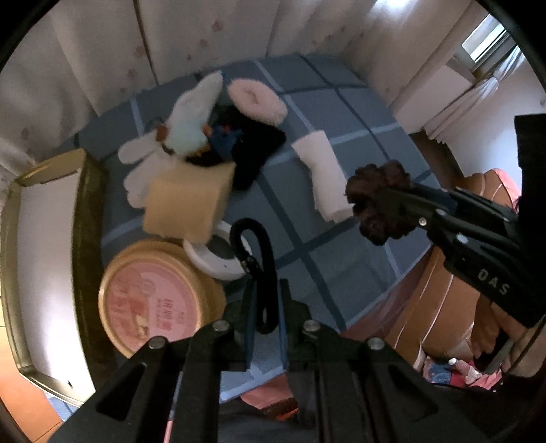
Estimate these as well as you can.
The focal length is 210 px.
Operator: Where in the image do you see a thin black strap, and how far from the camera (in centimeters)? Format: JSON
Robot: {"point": [256, 266], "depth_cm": 12}
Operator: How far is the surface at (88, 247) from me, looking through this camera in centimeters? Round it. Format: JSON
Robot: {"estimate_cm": 15}
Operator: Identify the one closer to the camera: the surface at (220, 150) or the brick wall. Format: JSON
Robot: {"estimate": null}
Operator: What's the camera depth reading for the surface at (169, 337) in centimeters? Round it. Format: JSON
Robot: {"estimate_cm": 13}
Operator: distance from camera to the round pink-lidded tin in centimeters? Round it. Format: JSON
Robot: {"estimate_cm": 13}
